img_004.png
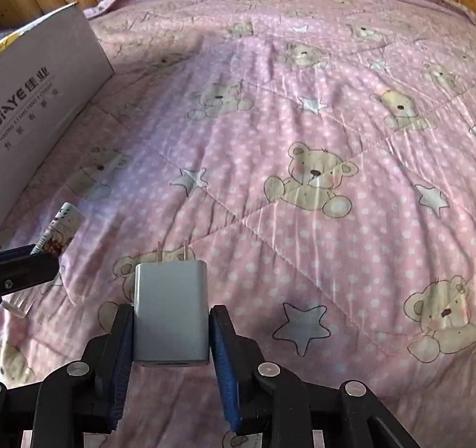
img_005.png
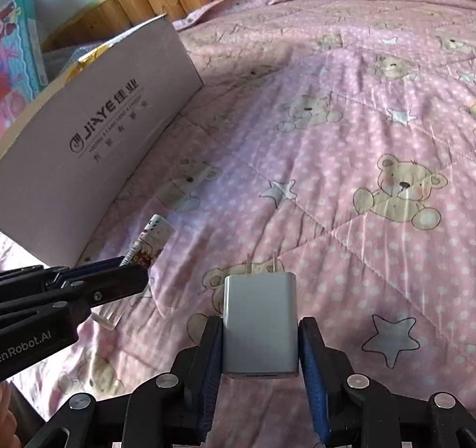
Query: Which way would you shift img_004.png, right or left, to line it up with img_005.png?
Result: right
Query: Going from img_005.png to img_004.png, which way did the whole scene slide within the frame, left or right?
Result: left
